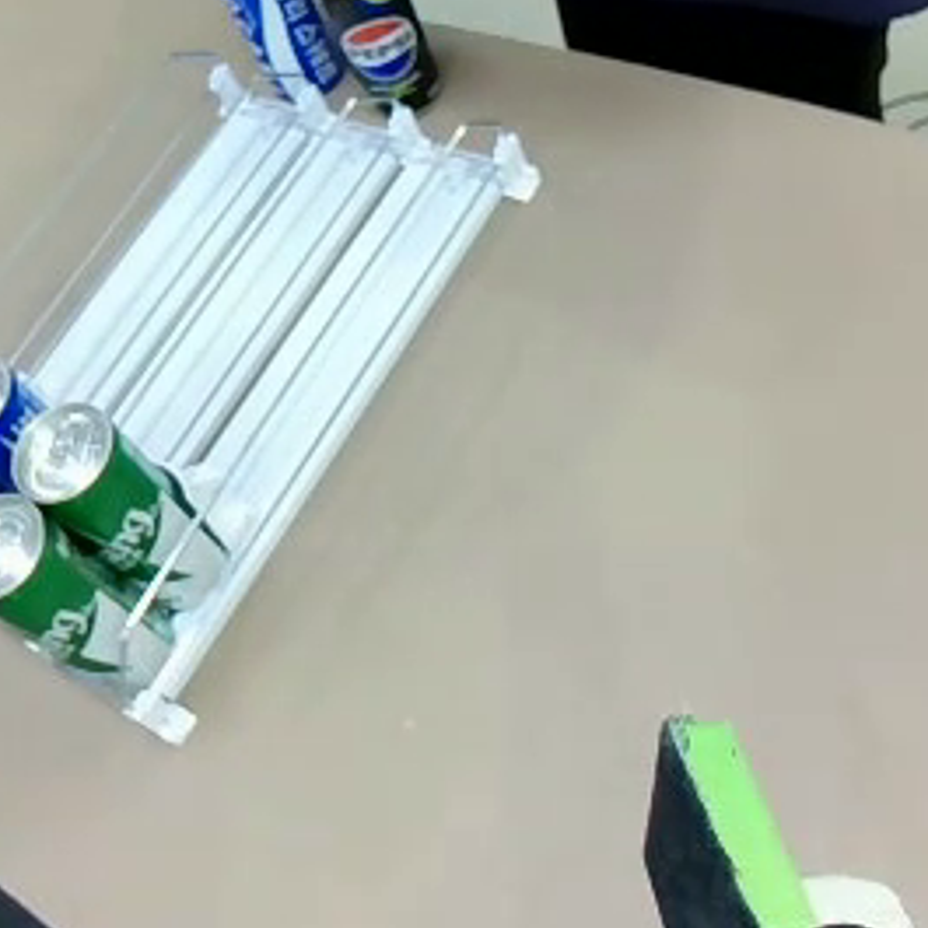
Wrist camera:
Find the true width of the green can @ (117, 499). In cm, please. No need to be exact. Format: JSON Answer: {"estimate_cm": 5}
